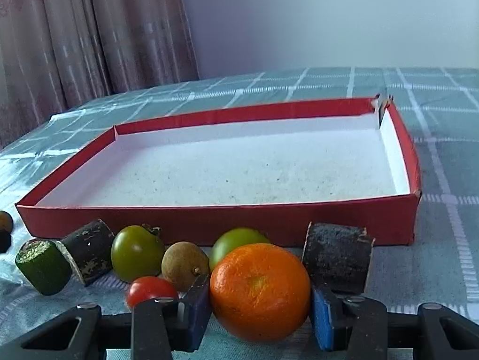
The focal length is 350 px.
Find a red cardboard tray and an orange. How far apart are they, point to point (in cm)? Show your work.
Red cardboard tray: pixel (272, 168), depth: about 31.0 cm
Orange: pixel (258, 285), depth: about 12.0 cm
Offset across the image: about 5.8 cm
Depth offset = 31.0 - 12.0 = 19.0 cm
Total distance = sqrt(offset across the image^2 + depth offset^2) = sqrt(5.8^2 + 19.0^2) = 19.9 cm
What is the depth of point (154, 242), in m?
0.206
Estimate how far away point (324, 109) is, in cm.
35.1
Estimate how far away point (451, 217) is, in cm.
21.2
